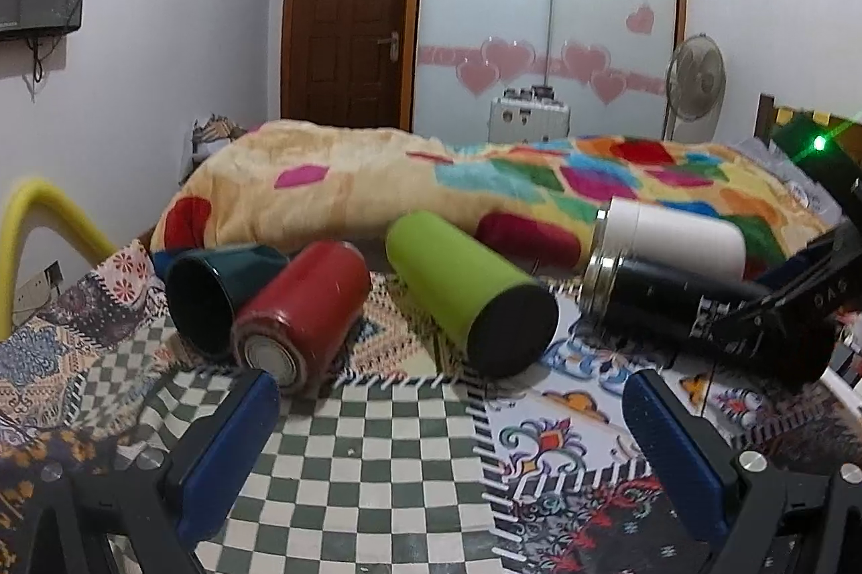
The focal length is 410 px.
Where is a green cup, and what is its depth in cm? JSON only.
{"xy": [464, 284], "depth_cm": 25.1}
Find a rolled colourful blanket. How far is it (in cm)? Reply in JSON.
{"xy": [452, 185], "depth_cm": 61.5}
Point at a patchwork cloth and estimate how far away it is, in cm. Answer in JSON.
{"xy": [377, 466], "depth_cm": 18.1}
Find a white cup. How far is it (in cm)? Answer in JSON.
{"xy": [673, 231], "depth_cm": 31.1}
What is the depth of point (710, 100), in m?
1.574
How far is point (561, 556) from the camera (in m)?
0.134
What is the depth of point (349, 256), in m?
0.287
